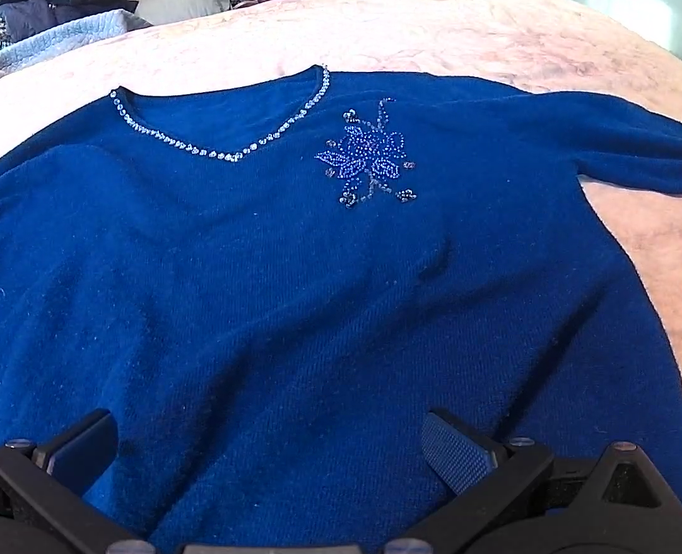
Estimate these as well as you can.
What's the distance from my viewpoint to the surface at (628,349)? Use a full sentence. The camera is separated from the surface at (628,349) by 177 mm.
Does this frame include the pink bed cover? Yes
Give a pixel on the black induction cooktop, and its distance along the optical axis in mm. The camera can't see the black induction cooktop from here.
Give the pixel coordinates of the blue V-neck sweater. (252,283)
Can you tell if the surface at (631,432) is closer to the camera than the surface at (164,105)? Yes
